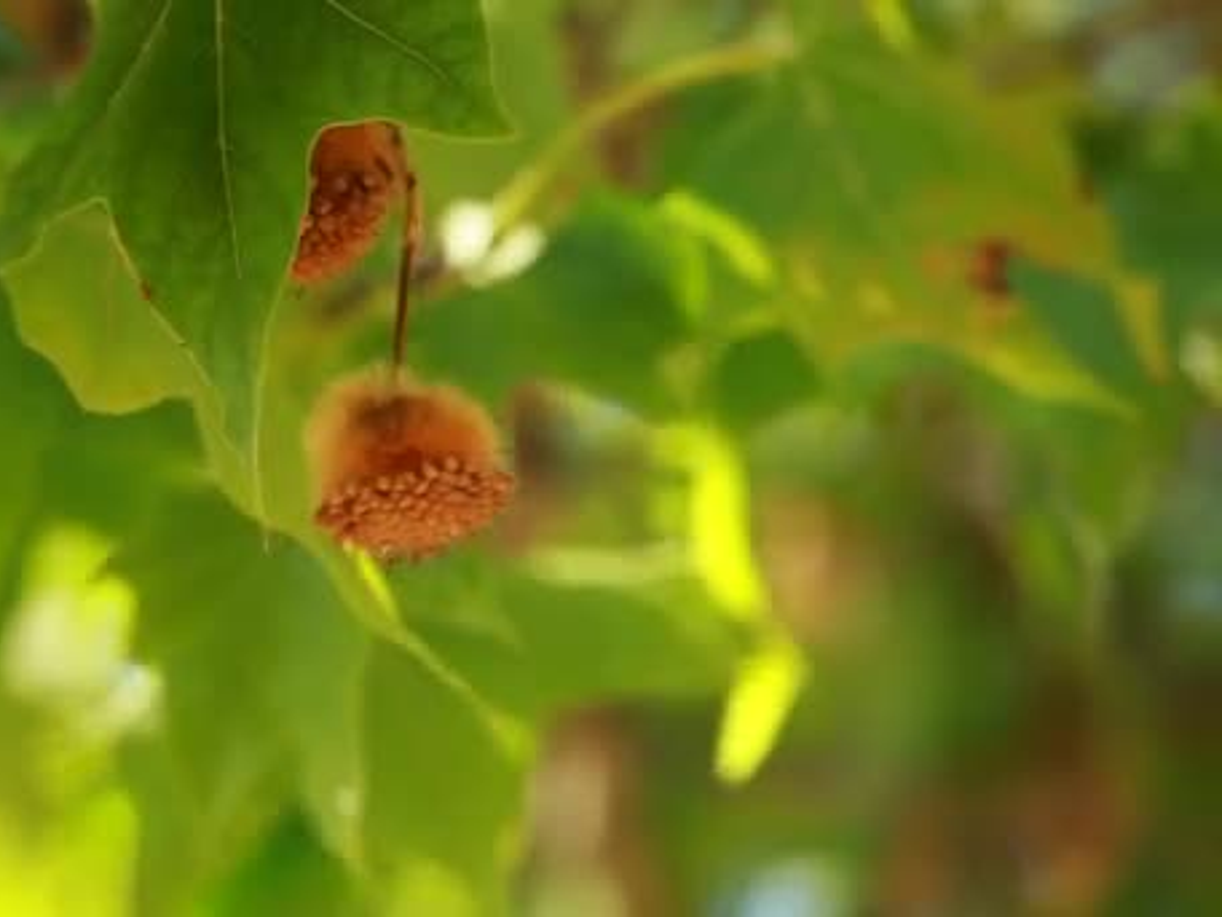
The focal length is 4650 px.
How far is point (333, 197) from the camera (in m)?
0.555
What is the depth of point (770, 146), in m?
0.676
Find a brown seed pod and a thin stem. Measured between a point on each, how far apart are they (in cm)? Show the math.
Brown seed pod: pixel (403, 465), depth ≈ 57.8 cm
Thin stem: pixel (628, 105), depth ≈ 66.1 cm
Offset across the image ≈ 6.0 cm
Depth offset = 66.1 - 57.8 = 8.3 cm
Straight-line distance = √(offset across the image² + depth offset²) = √(6.0² + 8.3²) = 10.2 cm
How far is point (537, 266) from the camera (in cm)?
68.6
